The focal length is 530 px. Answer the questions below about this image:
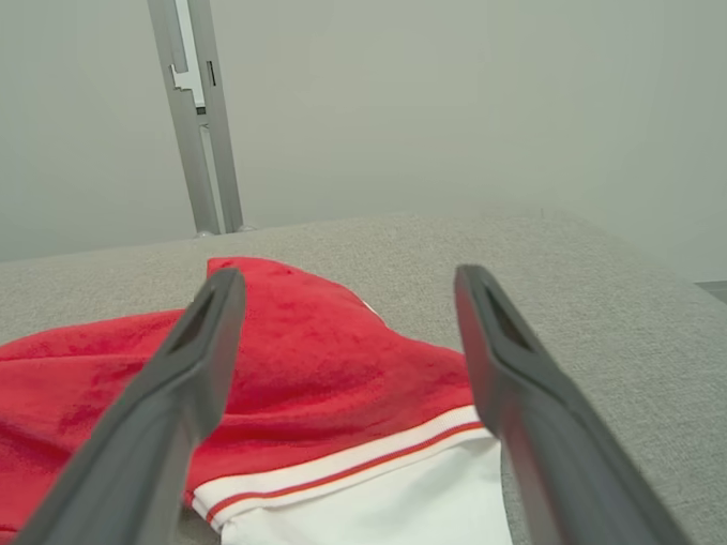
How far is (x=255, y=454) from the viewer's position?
0.843ft

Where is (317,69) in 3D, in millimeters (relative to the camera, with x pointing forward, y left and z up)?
(766, 67, 301)

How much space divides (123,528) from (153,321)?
0.24 meters

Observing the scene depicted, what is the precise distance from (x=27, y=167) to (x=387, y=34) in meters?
0.57

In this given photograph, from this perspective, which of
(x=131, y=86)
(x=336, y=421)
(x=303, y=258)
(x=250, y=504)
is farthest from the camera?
(x=131, y=86)

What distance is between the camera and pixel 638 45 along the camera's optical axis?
0.77 metres

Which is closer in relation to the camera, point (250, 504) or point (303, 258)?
point (250, 504)

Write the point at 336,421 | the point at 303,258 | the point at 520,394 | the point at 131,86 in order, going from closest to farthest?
the point at 520,394 < the point at 336,421 < the point at 303,258 < the point at 131,86

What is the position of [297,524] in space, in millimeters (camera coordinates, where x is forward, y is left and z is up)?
(233, 29, -108)

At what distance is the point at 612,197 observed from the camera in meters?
0.89

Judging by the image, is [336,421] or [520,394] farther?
[336,421]

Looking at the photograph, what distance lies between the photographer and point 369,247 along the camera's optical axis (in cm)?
48.9

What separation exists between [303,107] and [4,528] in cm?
67.7

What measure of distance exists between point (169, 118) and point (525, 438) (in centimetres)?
79.5

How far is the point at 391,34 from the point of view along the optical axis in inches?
29.63

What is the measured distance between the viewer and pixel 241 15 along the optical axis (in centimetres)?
72.0

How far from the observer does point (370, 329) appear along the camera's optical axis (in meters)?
0.28

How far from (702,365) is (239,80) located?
0.67 metres

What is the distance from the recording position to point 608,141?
0.84m

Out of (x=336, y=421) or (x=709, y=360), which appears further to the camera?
(x=709, y=360)

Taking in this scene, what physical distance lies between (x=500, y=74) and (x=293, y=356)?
0.67 meters

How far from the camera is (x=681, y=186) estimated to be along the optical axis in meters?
0.89

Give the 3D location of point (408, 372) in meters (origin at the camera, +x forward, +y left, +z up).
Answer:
(0.272, -0.023, -0.050)
